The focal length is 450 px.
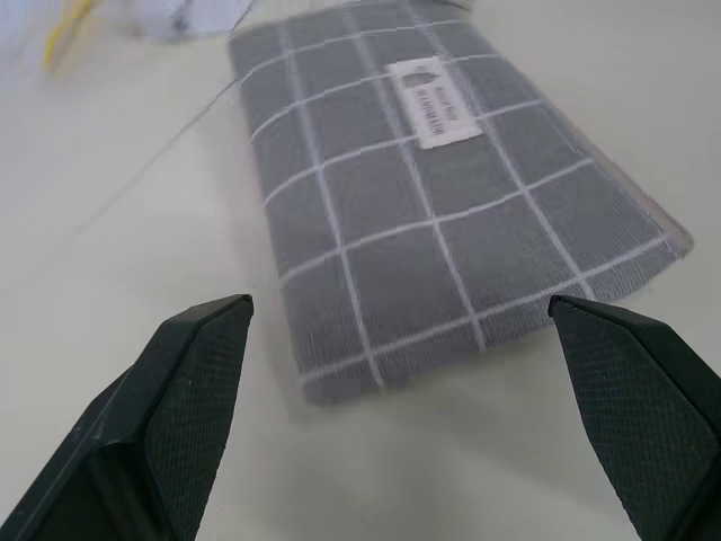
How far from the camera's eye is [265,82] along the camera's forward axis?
0.719ft

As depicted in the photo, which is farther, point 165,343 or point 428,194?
point 428,194

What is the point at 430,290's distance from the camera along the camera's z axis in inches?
5.44

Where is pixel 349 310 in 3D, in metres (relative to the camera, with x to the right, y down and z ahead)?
(-0.003, 0.012, 0.142)

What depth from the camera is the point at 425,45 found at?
0.20 meters

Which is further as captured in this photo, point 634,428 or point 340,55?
point 340,55

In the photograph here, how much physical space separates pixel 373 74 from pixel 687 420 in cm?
17.9

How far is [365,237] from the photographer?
0.503ft

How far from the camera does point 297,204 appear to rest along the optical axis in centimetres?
17.2

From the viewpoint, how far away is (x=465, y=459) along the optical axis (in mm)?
120

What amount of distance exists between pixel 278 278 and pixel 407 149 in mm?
69

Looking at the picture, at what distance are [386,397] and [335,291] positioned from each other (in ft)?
0.12

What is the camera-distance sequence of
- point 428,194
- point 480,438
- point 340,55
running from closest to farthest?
point 480,438, point 428,194, point 340,55

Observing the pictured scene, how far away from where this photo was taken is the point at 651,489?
6.7cm

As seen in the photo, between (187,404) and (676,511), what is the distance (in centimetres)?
7.3

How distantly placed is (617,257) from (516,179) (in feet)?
0.14

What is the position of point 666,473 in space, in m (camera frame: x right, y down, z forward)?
(0.045, 0.030, 0.064)

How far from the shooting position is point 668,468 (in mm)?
64

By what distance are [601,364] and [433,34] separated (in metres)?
0.18

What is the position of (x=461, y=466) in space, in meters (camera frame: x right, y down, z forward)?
(0.027, 0.053, 0.119)

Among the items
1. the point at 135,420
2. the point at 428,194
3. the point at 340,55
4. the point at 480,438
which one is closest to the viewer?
the point at 135,420

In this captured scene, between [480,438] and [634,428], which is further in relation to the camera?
[480,438]

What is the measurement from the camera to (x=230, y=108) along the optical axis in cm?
26.5
